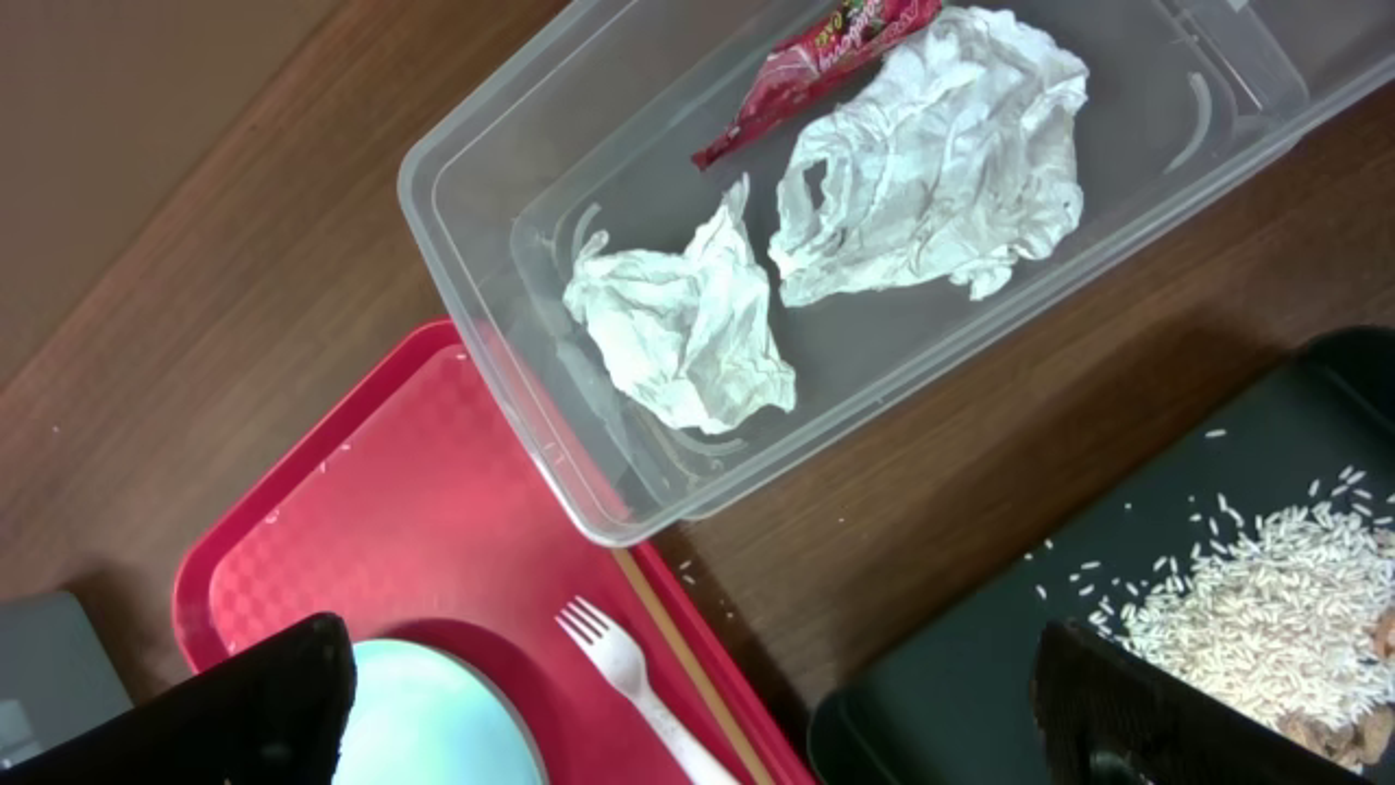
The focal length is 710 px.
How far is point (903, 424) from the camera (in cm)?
32.4
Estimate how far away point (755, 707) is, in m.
0.336
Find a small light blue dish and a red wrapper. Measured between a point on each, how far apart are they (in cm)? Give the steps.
Small light blue dish: pixel (432, 733), depth ≈ 39.5 cm
Red wrapper: pixel (787, 68), depth ≈ 32.0 cm
Gap in the image plane ≈ 38.8 cm
Depth gap = 39.5 - 32.0 = 7.5 cm
Straight-line distance = √(gap in the image plane² + depth gap²) = √(38.8² + 7.5²) = 39.5 cm
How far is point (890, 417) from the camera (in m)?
0.326
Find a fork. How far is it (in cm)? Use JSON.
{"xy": [602, 639], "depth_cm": 36.2}
